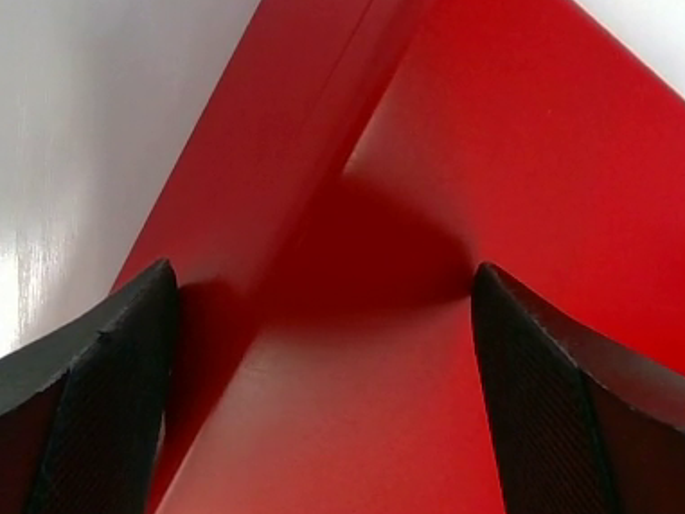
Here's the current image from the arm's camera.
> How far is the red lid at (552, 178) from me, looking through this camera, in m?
~0.147 m
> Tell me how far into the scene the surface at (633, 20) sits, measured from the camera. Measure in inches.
~9.1 in
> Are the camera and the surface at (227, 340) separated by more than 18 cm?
No
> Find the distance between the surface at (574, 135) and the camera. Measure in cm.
~14.6 cm
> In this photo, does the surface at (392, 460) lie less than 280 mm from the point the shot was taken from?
Yes
